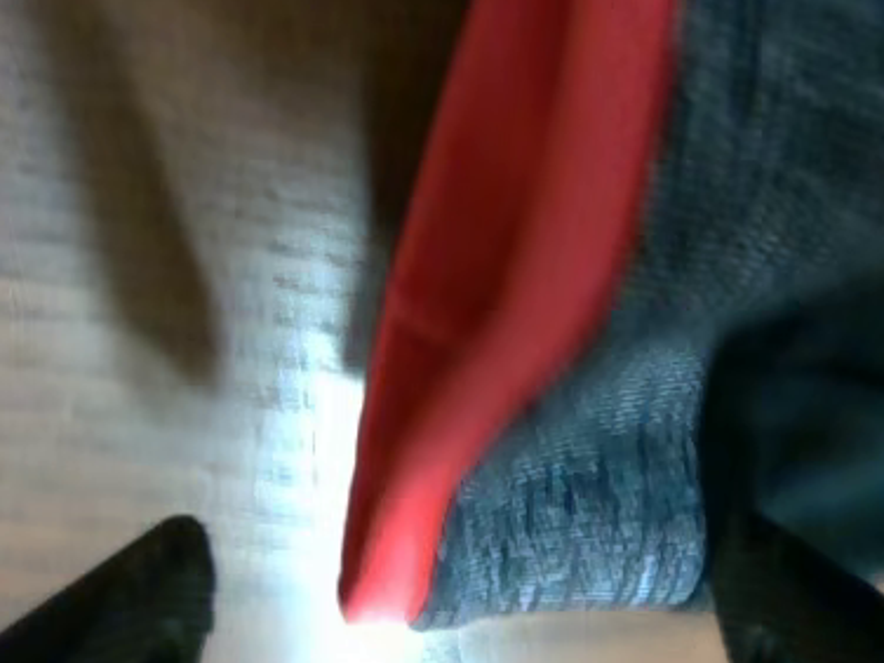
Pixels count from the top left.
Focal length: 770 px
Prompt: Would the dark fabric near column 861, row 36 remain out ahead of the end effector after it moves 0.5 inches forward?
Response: yes

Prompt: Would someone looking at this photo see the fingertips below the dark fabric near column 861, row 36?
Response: yes

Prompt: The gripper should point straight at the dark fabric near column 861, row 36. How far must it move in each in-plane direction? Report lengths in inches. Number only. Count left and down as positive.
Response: [-2.0, -2.3]

